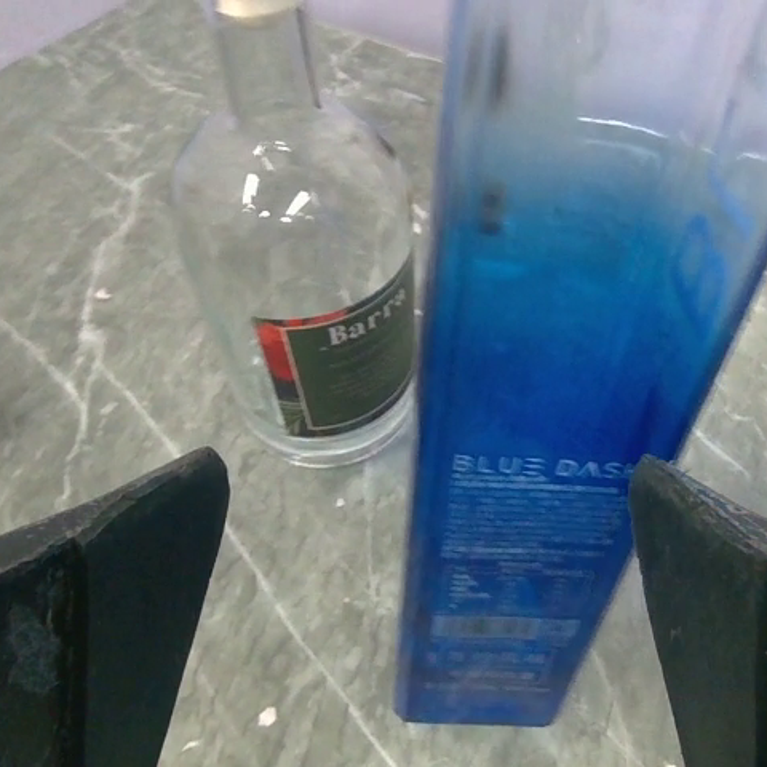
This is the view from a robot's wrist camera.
So if I just push forward from here, do I pass within 1.7 inches of the bottle at [293, 208]? (Y/N)
N
Along the approach direction, how far must the gripper still advance to reach the bottle at [293, 208]? Answer in inches.
Moving straight along its axis, the tool tip reaches the level of the bottle at [293, 208] after 4.6 inches.
